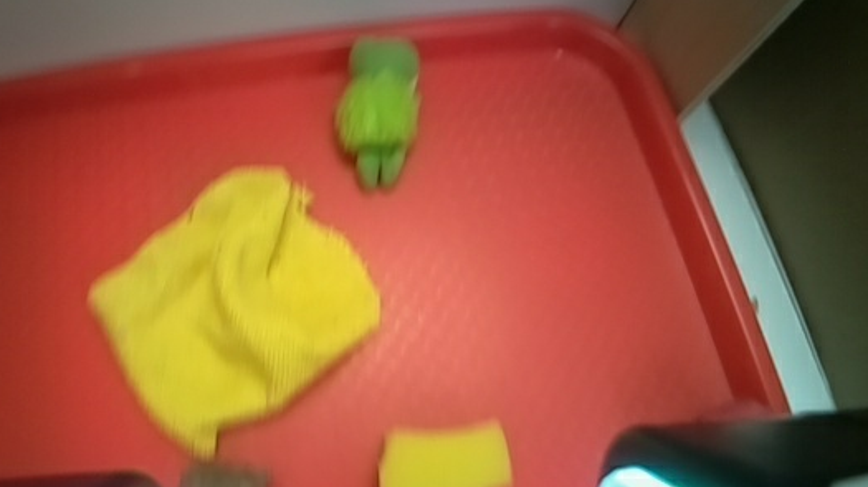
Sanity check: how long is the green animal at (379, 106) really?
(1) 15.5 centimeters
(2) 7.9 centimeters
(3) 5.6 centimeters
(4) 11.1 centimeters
2
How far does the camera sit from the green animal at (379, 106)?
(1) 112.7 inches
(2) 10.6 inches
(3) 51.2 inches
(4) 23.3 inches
2
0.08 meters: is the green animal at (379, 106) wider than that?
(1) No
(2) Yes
1
